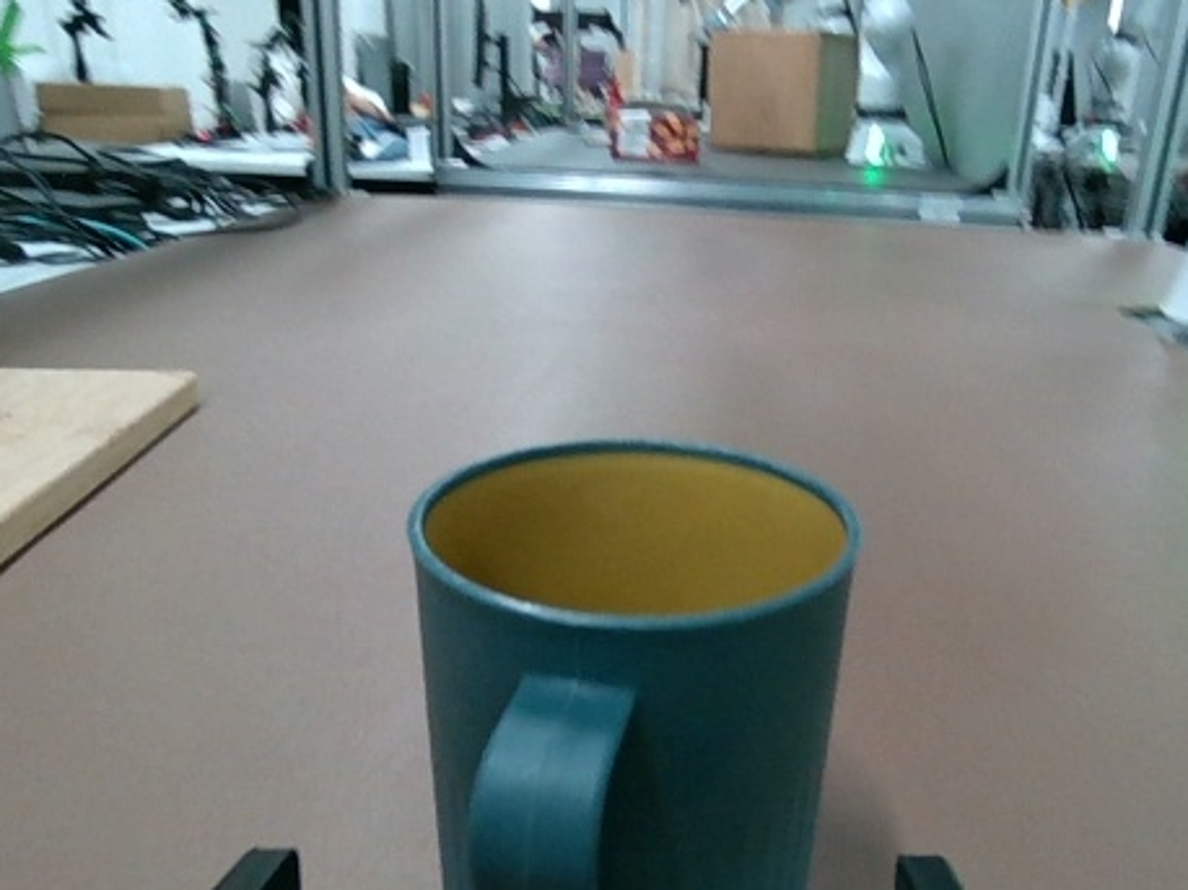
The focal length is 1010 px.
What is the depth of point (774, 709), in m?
0.164
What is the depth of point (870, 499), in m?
0.450
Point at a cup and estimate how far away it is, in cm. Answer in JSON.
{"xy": [693, 624], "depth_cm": 14.9}
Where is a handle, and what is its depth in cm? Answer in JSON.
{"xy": [548, 758], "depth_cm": 13.7}
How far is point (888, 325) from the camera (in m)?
0.793
